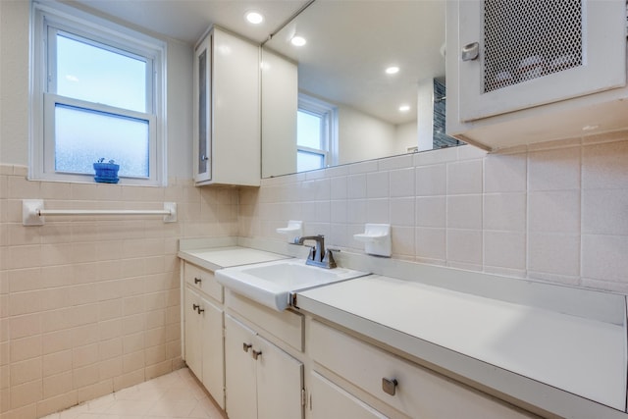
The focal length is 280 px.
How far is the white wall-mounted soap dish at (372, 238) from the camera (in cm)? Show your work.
Endpoints: (354, 237), (391, 237)
Real span ~ 15.9 cm
Span in the image = 391 - 354 = 37 px
Depth = focal length * real span / span in the image = 280 * 15.9 / 37 = 120.3 cm
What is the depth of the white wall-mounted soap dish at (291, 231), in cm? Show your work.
Endpoints: (276, 231), (303, 231)
Real span ~ 15.7 cm
Span in the image = 303 - 276 = 27 px
Depth = focal length * real span / span in the image = 280 * 15.7 / 27 = 162.8 cm
